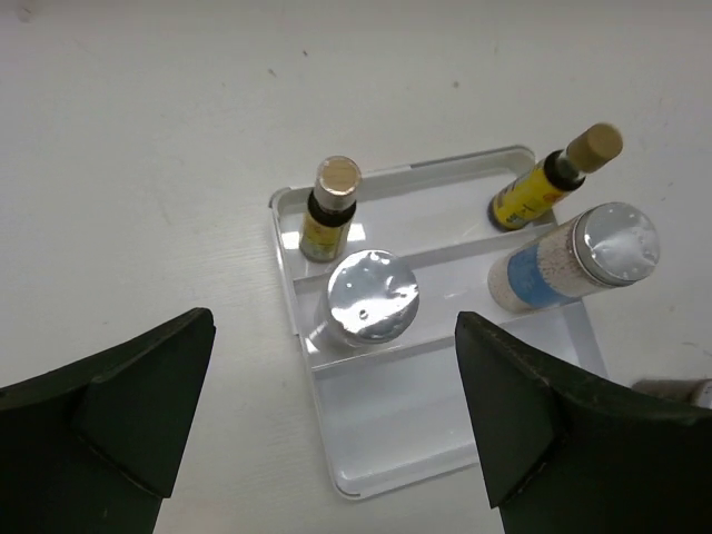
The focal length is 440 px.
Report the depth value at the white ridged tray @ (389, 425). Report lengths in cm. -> 39.8cm
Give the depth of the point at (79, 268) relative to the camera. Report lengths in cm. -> 40.5cm
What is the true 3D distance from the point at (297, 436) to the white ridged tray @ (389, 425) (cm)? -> 8.4cm
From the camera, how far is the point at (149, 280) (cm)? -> 40.9cm
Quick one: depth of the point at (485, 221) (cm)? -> 45.2cm
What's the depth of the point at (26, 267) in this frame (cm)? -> 40.0cm
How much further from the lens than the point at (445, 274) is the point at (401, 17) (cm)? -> 7.2cm
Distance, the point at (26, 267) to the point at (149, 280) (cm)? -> 11.3cm
